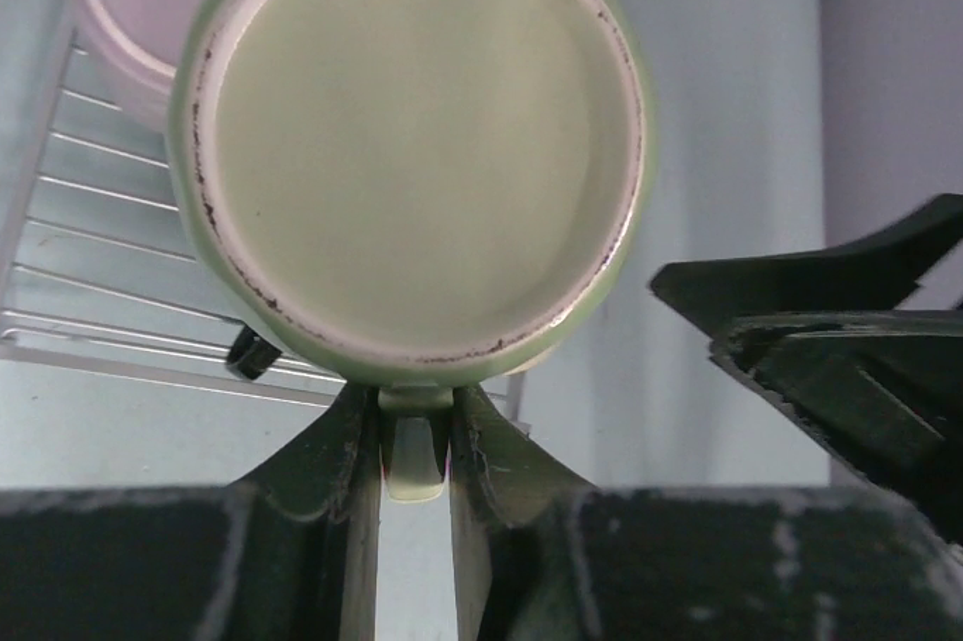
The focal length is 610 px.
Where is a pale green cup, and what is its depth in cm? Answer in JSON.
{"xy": [415, 162], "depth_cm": 9.5}
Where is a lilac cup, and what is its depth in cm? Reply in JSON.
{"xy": [119, 35], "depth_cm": 24.6}
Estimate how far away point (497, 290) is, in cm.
9.8
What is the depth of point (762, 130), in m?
0.625
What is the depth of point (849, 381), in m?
0.157
